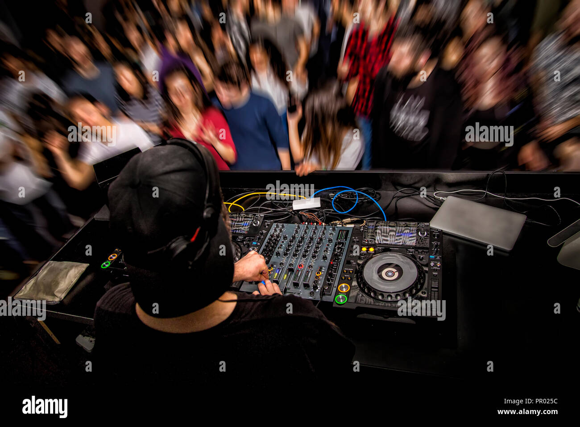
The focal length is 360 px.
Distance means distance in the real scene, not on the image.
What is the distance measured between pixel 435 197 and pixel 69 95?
6.83 ft

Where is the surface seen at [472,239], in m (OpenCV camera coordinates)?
(0.78, 0.11, 1.52)

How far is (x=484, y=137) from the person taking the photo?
164 centimetres

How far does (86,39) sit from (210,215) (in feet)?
5.14

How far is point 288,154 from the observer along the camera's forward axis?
6.42 ft

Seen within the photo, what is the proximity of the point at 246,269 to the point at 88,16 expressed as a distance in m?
1.49

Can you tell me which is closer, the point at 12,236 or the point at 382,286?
the point at 382,286

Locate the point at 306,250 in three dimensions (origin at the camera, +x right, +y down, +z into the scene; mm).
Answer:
(68, 154, 1482)

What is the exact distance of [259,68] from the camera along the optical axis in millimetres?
1709

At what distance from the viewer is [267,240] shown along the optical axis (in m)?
1.58

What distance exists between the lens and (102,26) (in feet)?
5.78

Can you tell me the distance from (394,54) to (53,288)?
1821 millimetres

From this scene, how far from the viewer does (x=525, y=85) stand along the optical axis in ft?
4.80

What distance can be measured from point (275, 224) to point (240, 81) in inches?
29.0

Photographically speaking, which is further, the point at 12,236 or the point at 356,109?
the point at 12,236

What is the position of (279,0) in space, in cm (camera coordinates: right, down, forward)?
(-4, -91, 151)

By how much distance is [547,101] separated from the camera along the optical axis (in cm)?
148

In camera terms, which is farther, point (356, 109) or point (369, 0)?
point (356, 109)

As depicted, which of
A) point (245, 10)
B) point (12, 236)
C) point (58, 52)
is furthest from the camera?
point (12, 236)

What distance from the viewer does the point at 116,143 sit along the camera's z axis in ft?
6.95

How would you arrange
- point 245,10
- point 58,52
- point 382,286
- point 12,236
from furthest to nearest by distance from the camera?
point 12,236
point 58,52
point 245,10
point 382,286

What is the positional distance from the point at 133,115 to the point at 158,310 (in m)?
1.49

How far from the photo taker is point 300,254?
4.79ft
